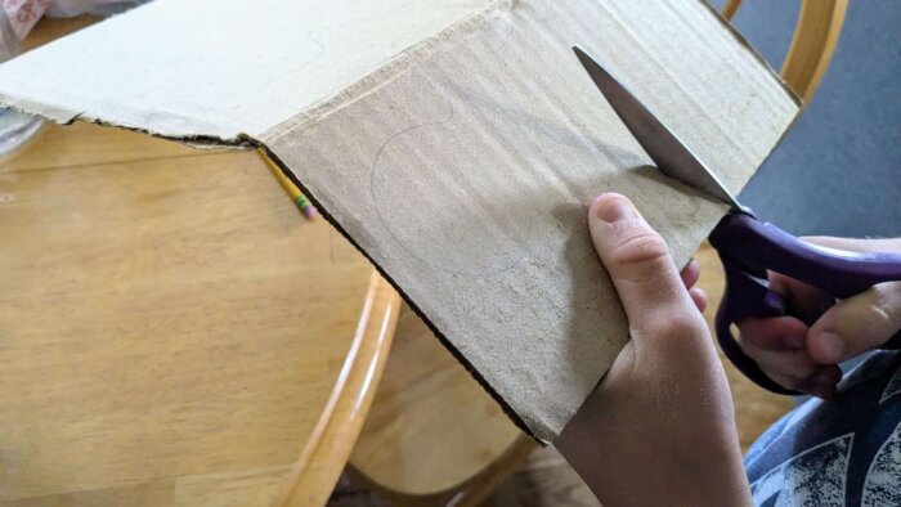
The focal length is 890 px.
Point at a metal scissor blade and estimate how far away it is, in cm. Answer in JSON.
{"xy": [655, 135], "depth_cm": 36.7}
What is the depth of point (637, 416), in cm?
34.9
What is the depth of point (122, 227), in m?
0.467
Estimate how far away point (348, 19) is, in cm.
38.2
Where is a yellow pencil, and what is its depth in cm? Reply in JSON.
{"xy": [290, 188], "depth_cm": 48.5}
